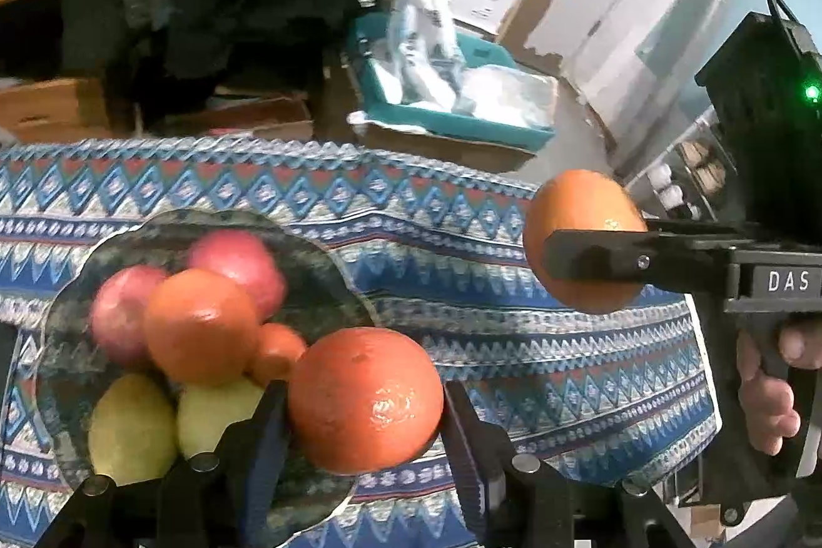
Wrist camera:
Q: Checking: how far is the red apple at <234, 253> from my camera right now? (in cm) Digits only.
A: 24.2
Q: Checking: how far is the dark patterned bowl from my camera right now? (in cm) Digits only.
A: 23.2
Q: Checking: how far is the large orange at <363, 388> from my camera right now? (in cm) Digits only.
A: 9.7
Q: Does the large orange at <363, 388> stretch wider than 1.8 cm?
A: Yep.
